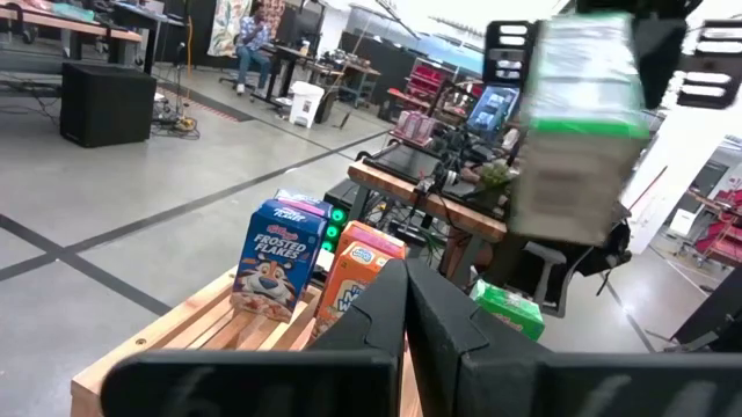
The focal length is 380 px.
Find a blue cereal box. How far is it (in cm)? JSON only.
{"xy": [286, 229], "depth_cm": 39.0}
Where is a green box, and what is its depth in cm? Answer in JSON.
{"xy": [516, 311], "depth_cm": 37.8}
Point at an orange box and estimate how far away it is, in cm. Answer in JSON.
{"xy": [362, 261], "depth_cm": 36.7}
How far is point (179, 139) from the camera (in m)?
3.71
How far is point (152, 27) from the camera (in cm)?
347.2
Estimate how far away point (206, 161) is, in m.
3.46
